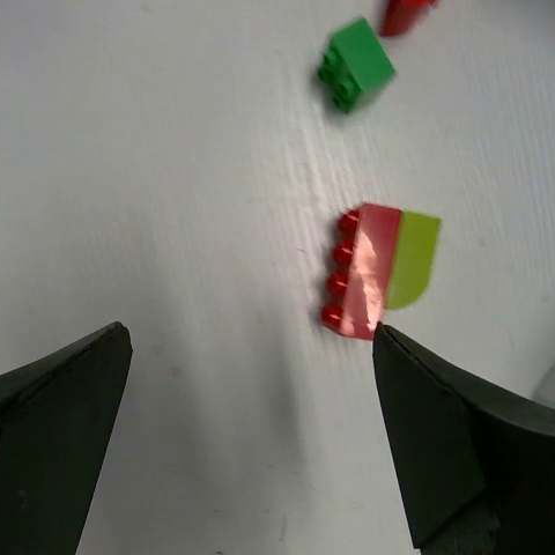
Is the small green plastic brick less than 31 cm away from the gripper tips or not? (yes/no) yes
